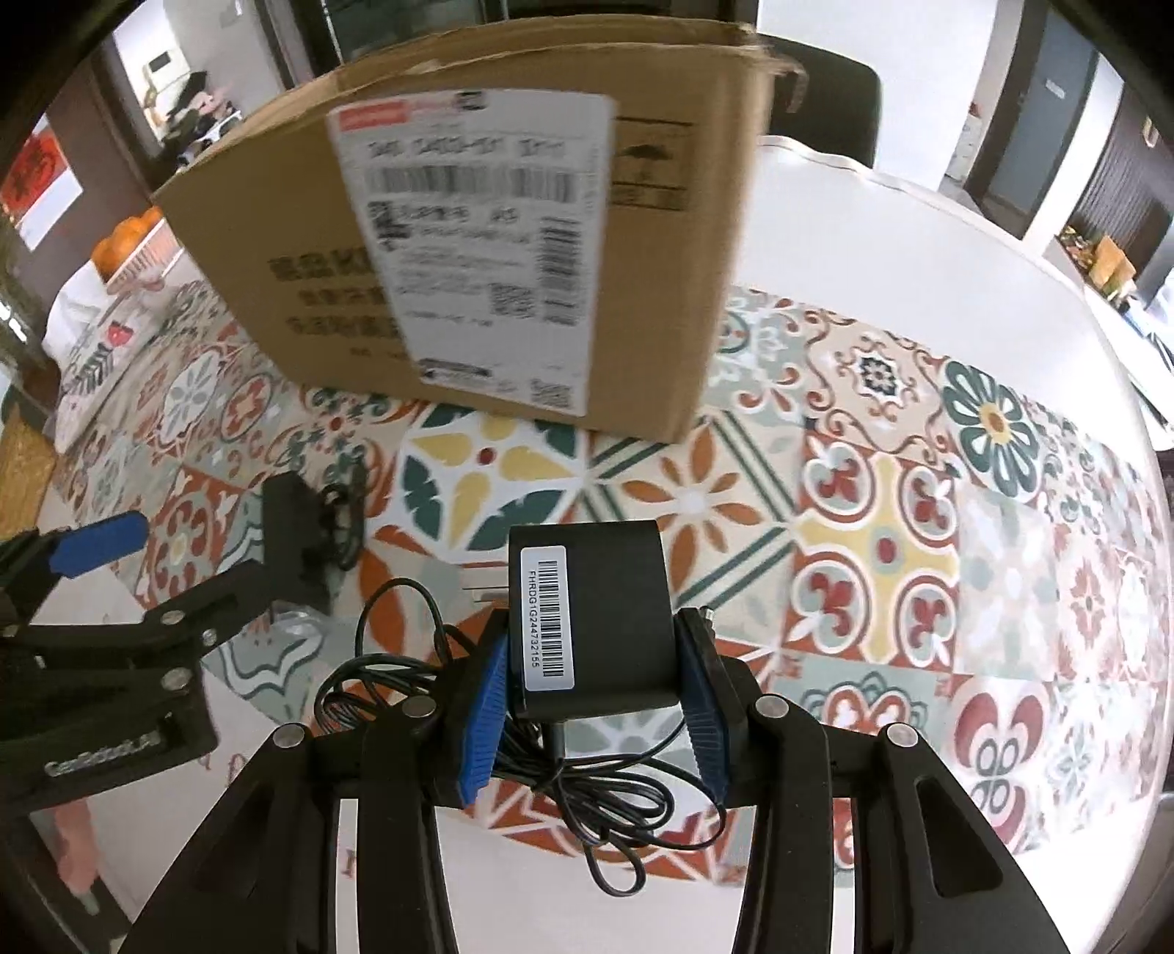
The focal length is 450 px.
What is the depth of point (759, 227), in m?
0.258
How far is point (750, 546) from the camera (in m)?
0.174
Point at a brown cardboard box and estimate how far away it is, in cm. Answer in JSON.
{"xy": [263, 213], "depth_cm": 10.0}
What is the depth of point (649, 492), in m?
0.186
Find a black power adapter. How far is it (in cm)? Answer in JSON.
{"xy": [593, 643], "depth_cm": 10.6}
